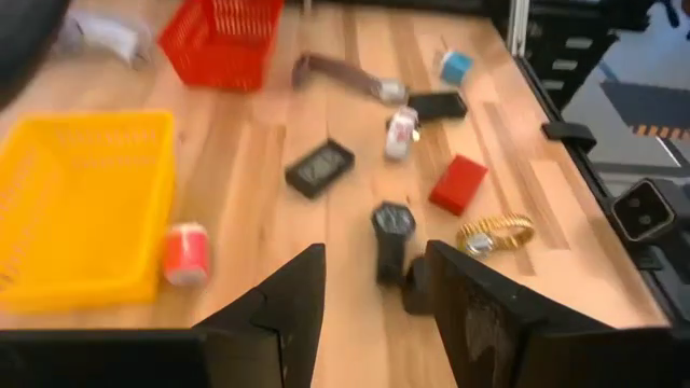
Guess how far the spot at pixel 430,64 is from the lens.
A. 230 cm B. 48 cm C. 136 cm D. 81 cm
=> B.
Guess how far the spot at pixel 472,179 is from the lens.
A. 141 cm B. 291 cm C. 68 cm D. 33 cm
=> D.
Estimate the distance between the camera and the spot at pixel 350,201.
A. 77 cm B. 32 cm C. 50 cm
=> B.
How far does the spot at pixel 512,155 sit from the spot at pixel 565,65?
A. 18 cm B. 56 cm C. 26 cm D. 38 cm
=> D.
